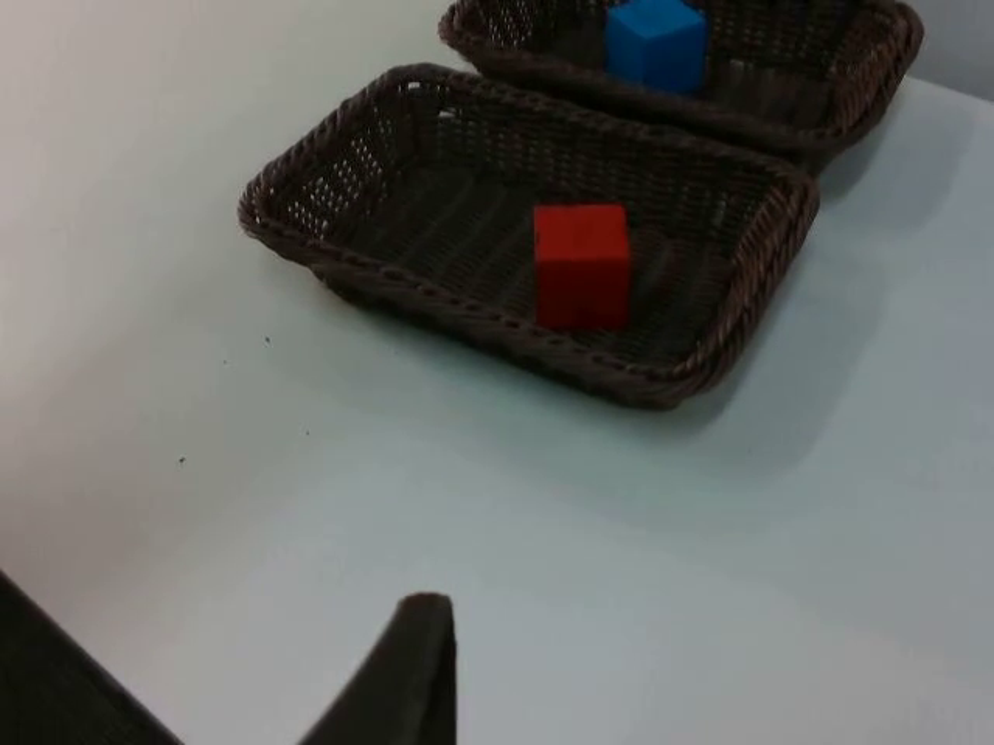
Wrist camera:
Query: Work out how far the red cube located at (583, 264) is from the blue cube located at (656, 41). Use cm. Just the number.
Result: 21.8
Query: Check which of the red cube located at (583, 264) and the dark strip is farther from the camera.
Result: red cube
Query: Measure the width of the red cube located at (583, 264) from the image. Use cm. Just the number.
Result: 4.8
